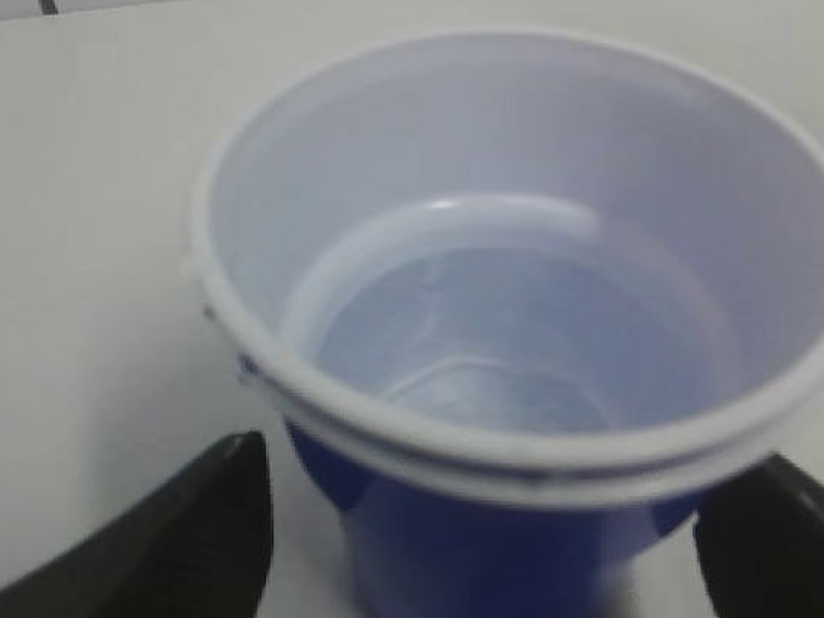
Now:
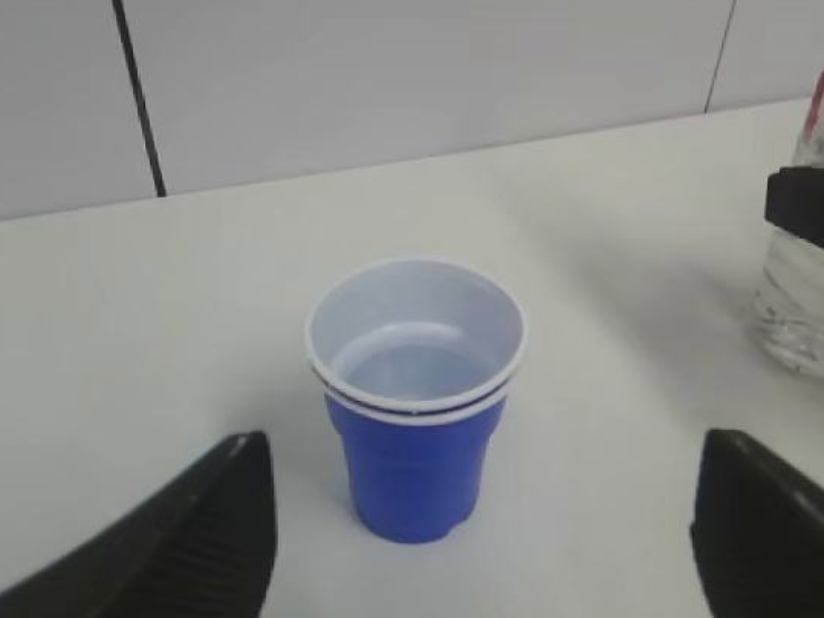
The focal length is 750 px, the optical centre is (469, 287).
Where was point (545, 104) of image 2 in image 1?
out of view
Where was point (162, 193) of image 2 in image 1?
[50, 9]
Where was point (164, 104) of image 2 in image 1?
out of view
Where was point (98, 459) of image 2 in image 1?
out of view
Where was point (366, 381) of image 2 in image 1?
[389, 336]
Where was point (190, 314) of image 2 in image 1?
[68, 197]
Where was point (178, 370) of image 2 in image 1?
[31, 298]
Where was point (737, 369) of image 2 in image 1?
out of view
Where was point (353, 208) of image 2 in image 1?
[355, 35]
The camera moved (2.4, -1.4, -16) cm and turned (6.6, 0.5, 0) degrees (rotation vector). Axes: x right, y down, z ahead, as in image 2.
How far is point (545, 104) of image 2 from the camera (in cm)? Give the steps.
Same point in image 1: out of view, so can't triangulate
Depth ≈ 52.0 cm
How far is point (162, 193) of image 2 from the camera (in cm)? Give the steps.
Same point in image 1: (50, 9)
Lens distortion: small
Corrected for the turn = (50, 9) rotated by (-6.6, -0.5, 0) degrees = (56, 103)
Parallax in x = 56 - 162 = -106 px
Pixels from centre = 56 - 469 = -413 px
Depth = (focal length · move right - pixels from centre · move ahead) / parallax = (750 · 2.4 - (-413) · (-16)) / (-106) = (1800 - 6608) / (-106) = -4808 / (-106) = 45.4 cm
